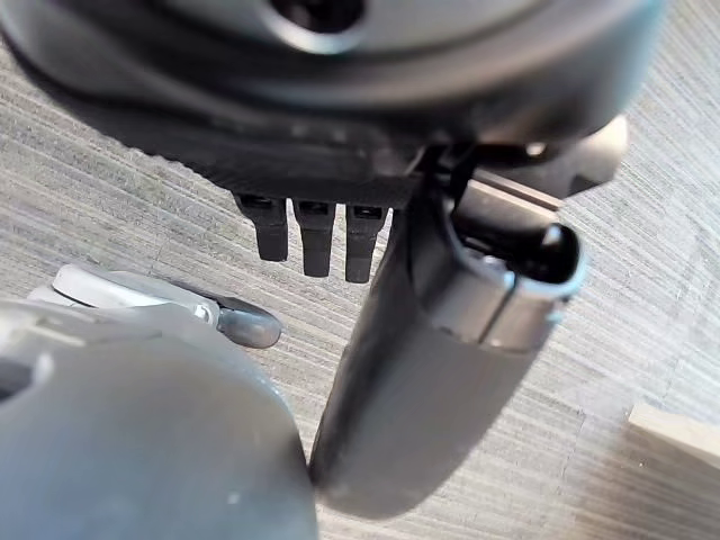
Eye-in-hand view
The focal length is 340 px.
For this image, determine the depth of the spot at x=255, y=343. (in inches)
~21 inches
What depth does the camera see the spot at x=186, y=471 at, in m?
~0.09 metres
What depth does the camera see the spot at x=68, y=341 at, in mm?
~109 millimetres
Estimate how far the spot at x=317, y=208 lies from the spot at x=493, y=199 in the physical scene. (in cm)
~7 centimetres
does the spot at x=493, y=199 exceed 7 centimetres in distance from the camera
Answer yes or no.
No
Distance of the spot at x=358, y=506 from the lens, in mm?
~82 millimetres
